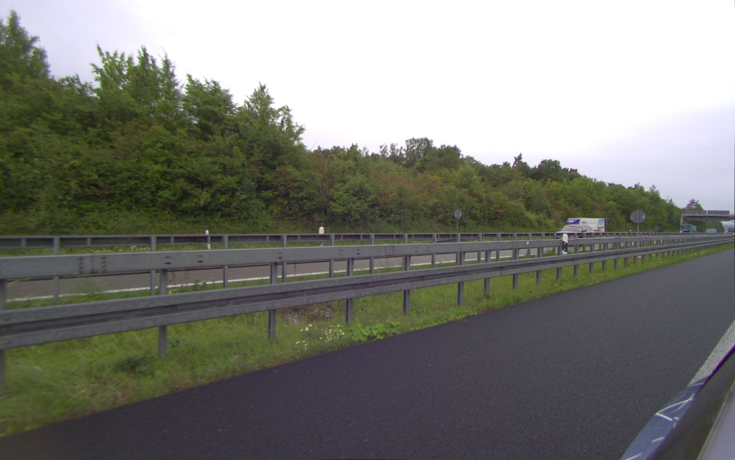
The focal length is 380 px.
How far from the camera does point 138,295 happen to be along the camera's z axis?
679cm

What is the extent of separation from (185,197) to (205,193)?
147 cm

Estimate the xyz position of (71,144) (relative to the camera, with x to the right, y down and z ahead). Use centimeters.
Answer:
(-1321, -353, 1724)

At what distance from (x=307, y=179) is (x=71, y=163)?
1264 cm

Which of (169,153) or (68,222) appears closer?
(68,222)

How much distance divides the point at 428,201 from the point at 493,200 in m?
9.21

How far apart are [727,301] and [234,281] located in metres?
10.3

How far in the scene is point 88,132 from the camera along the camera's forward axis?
18834 millimetres

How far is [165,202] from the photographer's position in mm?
19989

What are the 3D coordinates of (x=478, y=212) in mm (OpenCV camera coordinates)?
(11485, -1208, 37761)

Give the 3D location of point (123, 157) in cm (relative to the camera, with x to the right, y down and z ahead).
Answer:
(-1178, -320, 1869)

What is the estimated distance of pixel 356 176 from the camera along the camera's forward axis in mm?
29712

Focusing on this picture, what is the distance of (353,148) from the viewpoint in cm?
3371

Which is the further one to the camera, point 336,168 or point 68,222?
point 336,168

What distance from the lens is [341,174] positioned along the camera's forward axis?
27922 mm

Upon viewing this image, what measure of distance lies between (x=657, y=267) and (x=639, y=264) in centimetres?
102

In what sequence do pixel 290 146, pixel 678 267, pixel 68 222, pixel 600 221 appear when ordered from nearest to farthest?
pixel 678 267
pixel 68 222
pixel 290 146
pixel 600 221

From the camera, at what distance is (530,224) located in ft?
148

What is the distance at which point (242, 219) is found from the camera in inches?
894

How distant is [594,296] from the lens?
8286 mm

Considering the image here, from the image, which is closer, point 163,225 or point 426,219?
point 163,225

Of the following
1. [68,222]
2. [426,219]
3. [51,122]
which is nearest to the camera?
[68,222]

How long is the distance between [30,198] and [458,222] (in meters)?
30.8
